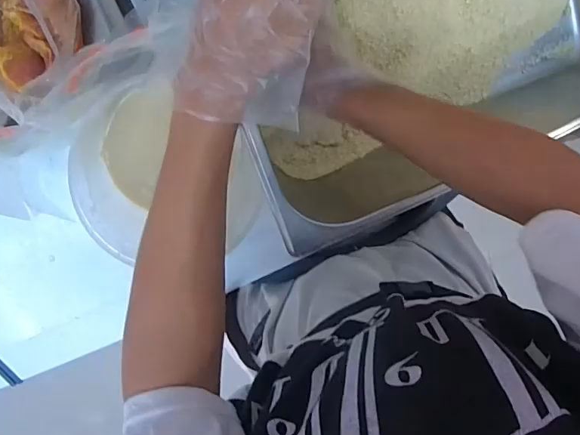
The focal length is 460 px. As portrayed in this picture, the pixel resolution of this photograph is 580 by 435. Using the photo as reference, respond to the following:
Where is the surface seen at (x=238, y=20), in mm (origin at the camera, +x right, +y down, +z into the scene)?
(-35, -121, 268)

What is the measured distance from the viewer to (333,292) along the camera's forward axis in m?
0.493

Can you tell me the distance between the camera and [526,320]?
11.96 inches

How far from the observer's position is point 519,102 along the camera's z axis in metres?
0.521

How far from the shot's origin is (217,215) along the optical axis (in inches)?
12.29

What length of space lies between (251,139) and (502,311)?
240 mm

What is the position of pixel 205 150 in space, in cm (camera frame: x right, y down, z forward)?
(-5.4, -4.2, 29.0)

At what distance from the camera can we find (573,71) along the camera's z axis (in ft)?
1.838

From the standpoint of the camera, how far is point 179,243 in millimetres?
298

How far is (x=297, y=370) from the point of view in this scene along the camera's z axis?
37.4 cm

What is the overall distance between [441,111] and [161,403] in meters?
0.292

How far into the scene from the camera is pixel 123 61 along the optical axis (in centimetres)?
35.9

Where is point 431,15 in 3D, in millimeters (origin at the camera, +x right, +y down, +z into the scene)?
(145, -209, 432)

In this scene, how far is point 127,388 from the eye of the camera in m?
0.313
